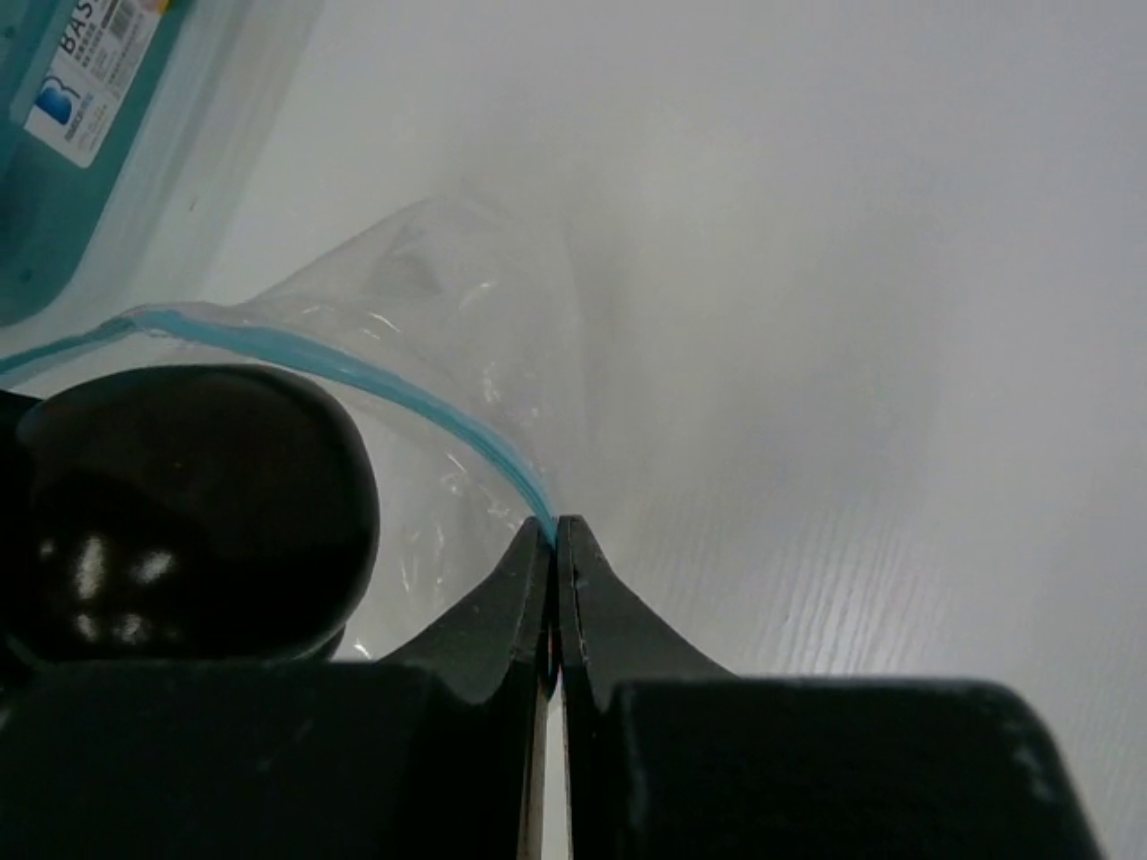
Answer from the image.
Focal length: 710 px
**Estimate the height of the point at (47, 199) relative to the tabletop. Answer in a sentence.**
Measured up from the tabletop, the point at (47, 199) is at 4.1 cm.

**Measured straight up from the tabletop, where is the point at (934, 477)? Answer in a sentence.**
The point at (934, 477) is 0.0 cm above the tabletop.

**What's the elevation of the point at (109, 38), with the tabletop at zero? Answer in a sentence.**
Measured up from the tabletop, the point at (109, 38) is at 4.8 cm.

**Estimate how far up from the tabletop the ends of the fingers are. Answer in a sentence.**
To bring its tips level with the tabletop, the hand must descend 15.7 cm.

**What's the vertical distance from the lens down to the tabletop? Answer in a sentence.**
The camera is 30.5 cm above the tabletop.

